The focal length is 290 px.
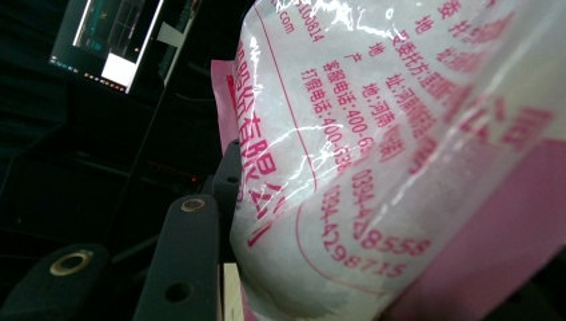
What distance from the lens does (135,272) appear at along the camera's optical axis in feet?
0.225

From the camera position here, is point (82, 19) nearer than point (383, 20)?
No

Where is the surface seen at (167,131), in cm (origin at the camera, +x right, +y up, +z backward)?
(-65.8, 16.5, -164.9)

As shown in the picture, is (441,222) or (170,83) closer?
(441,222)

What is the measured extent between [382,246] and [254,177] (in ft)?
0.139

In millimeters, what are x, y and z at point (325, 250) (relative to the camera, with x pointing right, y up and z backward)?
(9, -20, -65)

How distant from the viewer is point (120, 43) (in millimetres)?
1537

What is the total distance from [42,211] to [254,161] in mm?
1749

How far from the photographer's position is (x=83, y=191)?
1413 mm

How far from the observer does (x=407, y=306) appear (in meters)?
0.062

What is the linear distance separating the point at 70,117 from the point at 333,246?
6.733 ft

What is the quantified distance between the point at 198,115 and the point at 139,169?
90.3 centimetres

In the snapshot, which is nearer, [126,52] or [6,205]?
[6,205]

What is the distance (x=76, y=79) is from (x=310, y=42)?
1.925m

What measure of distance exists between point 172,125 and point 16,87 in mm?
1057

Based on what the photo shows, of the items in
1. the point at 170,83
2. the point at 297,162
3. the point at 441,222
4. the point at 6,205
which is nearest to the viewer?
the point at 441,222

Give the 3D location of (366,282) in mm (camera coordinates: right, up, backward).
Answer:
(18, -26, -62)

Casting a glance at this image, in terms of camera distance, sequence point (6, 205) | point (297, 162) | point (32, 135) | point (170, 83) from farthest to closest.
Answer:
point (32, 135) > point (6, 205) > point (170, 83) > point (297, 162)

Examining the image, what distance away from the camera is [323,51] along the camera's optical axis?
0.326 ft

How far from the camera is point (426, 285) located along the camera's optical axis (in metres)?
0.059

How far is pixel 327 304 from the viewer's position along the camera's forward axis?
0.215 feet

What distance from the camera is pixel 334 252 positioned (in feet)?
0.210

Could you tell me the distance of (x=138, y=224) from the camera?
4.470ft
